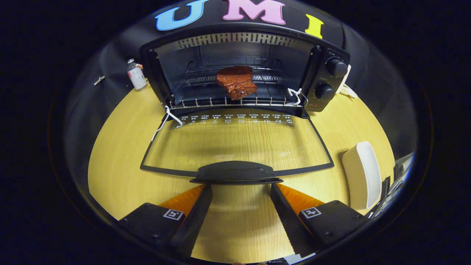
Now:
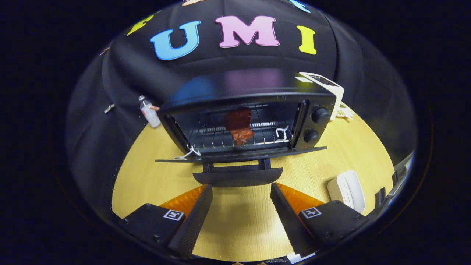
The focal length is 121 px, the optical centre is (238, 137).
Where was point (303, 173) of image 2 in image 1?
[314, 139]
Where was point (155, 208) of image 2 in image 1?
on the gripper
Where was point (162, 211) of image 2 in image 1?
on the gripper
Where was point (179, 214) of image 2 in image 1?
on the gripper
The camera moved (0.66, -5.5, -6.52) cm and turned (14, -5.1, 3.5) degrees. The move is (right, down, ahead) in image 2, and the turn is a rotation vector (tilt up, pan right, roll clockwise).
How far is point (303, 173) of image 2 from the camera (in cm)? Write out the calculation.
Match in image 1: (314, 139)
Lens distortion: too large to triangulate
Estimated depth ≈ 23.5 cm
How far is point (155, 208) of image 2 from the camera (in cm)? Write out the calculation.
Match in image 1: it moves with the camera, so can't triangulate
Estimated depth ≈ 6.2 cm
